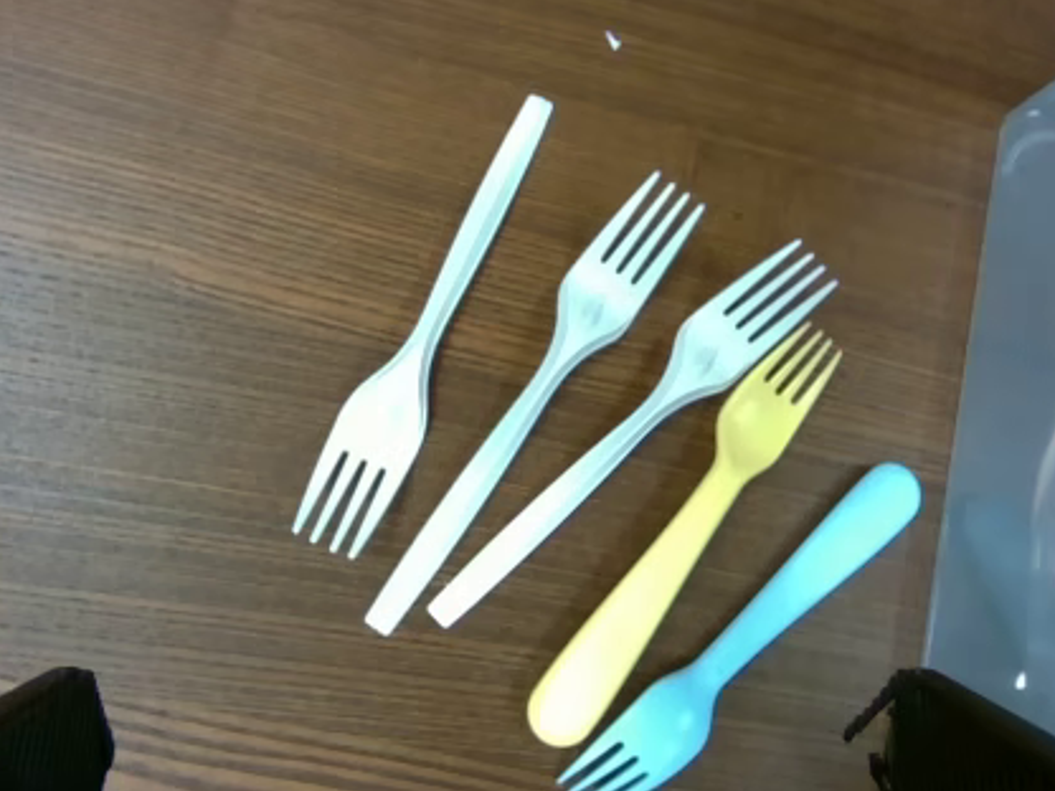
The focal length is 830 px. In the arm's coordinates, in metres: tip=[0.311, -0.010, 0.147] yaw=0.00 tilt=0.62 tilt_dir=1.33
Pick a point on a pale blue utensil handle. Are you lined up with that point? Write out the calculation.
Pale blue utensil handle: at (873, 513)
Where the gripper would land if lowered straight down: (407, 604)
Error right in the picture ≈ 0.155 m
Error up in the picture ≈ 0.029 m
Picture right, in the arm's axes = (cos(yaw), sin(yaw)) = (cos(0.00), sin(0.00)) = (1.000, 0.000)
Picture up, in the arm's axes = (-sin(yaw), cos(yaw)) = (0.000, 1.000)
Move = error right * picture right + error up * picture up = 0.155 * (1.000, 0.000) + 0.029 * (0.000, 1.000) = (0.155, 0.029) m
New position = tip + move = (0.311, -0.010) + (0.155, 0.029) = (0.466, 0.019) m
Distance to move = sqrt(0.155^2 + 0.029^2) = 0.158 m
Lined up (within 0.02 m)? 0.158 >= 0.02, so no
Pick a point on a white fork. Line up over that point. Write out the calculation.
White fork: at (609, 285)
Where the gripper would land if lowered straight down: (407, 604)
Error right in the picture ≈ 0.064 m
Error up in the picture ≈ 0.104 m
Picture right, in the arm's axes = (cos(yaw), sin(yaw)) = (cos(0.00), sin(0.00)) = (1.000, 0.000)
Picture up, in the arm's axes = (-sin(yaw), cos(yaw)) = (0.000, 1.000)
Move = error right * picture right + error up * picture up = 0.064 * (1.000, 0.000) + 0.104 * (0.000, 1.000) = (0.064, 0.104) m
New position = tip + move = (0.311, -0.010) + (0.064, 0.104) = (0.375, 0.094) m
Distance to move = sqrt(0.064^2 + 0.104^2) = 0.122 m
Lined up to begin with (within 0.02 m)? 0.122 >= 0.02, so no
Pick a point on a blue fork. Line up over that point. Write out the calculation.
Blue fork: at (655, 736)
Where the gripper would land if lowered straight down: (407, 604)
Error right in the picture ≈ 0.075 m
Error up in the picture ≈ -0.039 m
Picture right, in the arm's axes = (cos(yaw), sin(yaw)) = (cos(0.00), sin(0.00)) = (1.000, 0.000)
Picture up, in the arm's axes = (-sin(yaw), cos(yaw)) = (0.000, 1.000)
Move = error right * picture right + error up * picture up = 0.075 * (1.000, 0.000) + (-0.039) * (0.000, 1.000) = (0.075, -0.039) m
New position = tip + move = (0.311, -0.010) + (0.075, -0.039) = (0.386, -0.049) m
Distance to move = sqrt(0.075^2 + (-0.039)^2) = 0.085 m
Lined up to begin with (within 0.02 m)? 0.085 >= 0.02, so no
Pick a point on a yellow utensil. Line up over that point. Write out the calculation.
Yellow utensil: at (772, 399)
Where the gripper would land if lowered straight down: (407, 604)
Error right in the picture ≈ 0.120 m
Error up in the picture ≈ 0.067 m
Picture right, in the arm's axes = (cos(yaw), sin(yaw)) = (cos(0.00), sin(0.00)) = (1.000, 0.000)
Picture up, in the arm's axes = (-sin(yaw), cos(yaw)) = (0.000, 1.000)
Move = error right * picture right + error up * picture up = 0.120 * (1.000, 0.000) + 0.067 * (0.000, 1.000) = (0.120, 0.067) m
New position = tip + move = (0.311, -0.010) + (0.120, 0.067) = (0.431, 0.057) m
Distance to move = sqrt(0.120^2 + 0.067^2) = 0.137 m
Lined up to begin with (within 0.02 m)? 0.137 >= 0.02, so no
